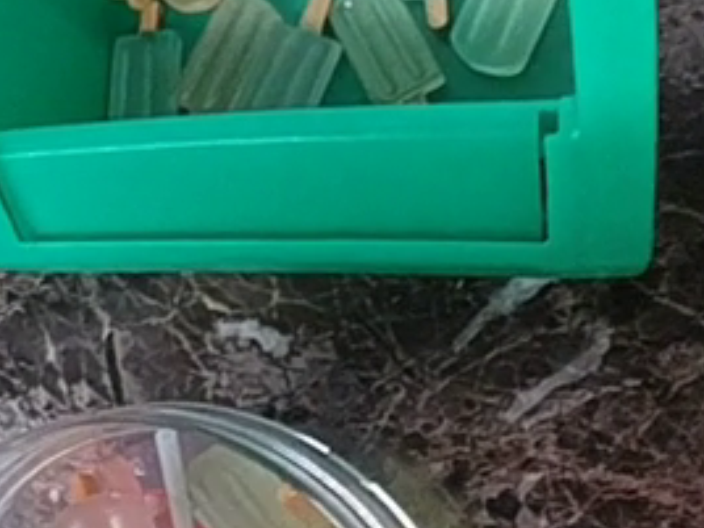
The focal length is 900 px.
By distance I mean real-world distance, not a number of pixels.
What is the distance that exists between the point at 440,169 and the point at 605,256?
27mm

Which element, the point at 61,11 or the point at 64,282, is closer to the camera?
the point at 61,11

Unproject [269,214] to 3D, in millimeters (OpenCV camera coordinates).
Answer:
(-13, -8, 138)

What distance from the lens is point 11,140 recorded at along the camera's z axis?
0.14m

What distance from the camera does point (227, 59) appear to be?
17.8 cm

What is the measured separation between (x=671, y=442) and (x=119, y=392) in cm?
10.8

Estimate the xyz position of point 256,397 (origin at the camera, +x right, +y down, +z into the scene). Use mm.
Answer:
(-18, 26, 172)

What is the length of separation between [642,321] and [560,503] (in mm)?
34

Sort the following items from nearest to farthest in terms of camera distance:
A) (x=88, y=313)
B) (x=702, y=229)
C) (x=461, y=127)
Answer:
(x=461, y=127)
(x=702, y=229)
(x=88, y=313)

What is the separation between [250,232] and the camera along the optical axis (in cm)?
14.1

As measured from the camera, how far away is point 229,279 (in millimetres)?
178

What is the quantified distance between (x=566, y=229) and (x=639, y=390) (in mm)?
43

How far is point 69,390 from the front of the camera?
7.26 inches

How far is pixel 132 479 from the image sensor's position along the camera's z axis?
122 mm

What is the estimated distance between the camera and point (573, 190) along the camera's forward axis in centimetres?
12.0

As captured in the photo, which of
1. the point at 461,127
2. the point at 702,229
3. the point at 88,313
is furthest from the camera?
the point at 88,313

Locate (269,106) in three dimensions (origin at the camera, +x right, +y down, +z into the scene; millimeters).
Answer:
(-16, -31, 174)

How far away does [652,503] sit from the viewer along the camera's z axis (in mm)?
148

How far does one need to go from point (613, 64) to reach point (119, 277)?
0.12m

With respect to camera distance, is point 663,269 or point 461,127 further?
point 663,269

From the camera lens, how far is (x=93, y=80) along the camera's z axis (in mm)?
180

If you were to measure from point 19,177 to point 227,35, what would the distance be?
57 millimetres
